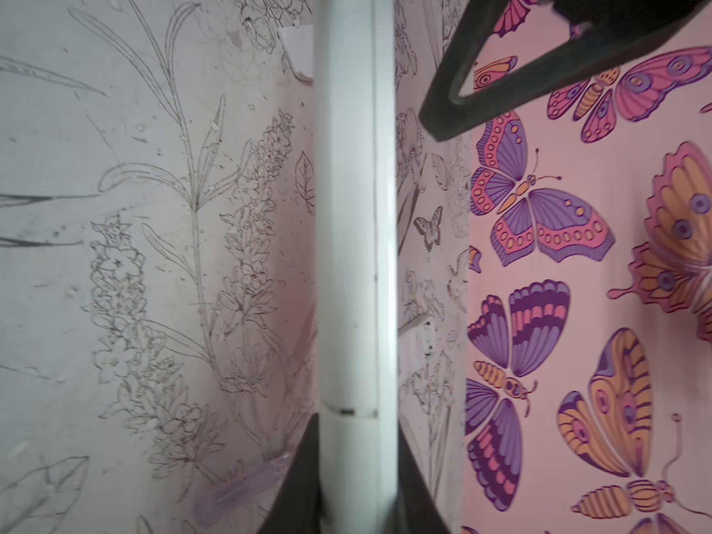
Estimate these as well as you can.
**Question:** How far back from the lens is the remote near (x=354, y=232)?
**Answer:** 0.058 meters

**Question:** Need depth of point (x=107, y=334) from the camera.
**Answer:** 0.166 meters

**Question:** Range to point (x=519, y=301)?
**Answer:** 0.545 meters

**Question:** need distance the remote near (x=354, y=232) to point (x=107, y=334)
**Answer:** 0.181 meters

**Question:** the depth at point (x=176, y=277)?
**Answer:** 0.193 meters

